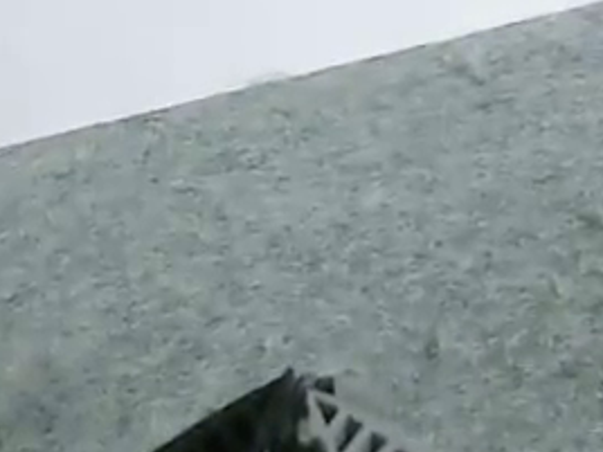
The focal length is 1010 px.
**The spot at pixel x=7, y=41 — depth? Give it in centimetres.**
43.7

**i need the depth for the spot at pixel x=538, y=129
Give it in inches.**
15.2

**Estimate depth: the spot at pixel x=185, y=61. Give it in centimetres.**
45.3

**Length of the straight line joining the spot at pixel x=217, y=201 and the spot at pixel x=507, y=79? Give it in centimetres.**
13.3

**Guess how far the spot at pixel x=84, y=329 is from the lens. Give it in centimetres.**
33.8

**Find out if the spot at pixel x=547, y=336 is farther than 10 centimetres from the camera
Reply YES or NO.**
YES

